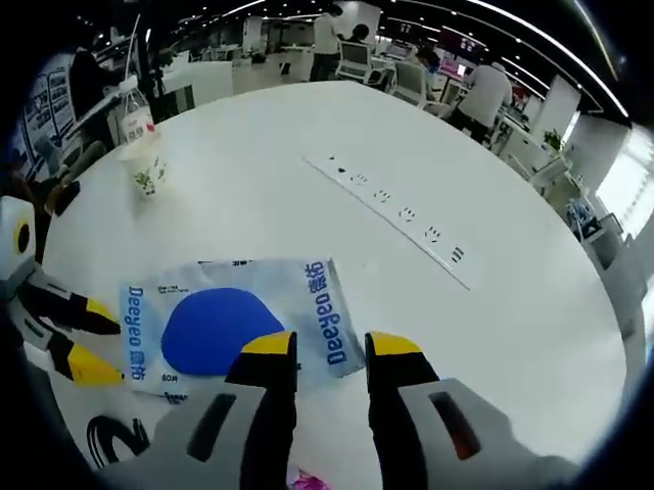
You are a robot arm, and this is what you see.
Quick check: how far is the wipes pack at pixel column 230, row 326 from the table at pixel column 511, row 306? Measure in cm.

31.2

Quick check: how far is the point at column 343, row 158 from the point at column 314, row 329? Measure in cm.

25.7

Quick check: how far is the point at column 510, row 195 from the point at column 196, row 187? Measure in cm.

61.4

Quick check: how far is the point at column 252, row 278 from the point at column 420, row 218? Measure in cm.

20.9

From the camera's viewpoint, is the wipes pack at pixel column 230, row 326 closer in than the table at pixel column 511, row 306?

Yes

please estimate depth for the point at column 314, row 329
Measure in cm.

15.2

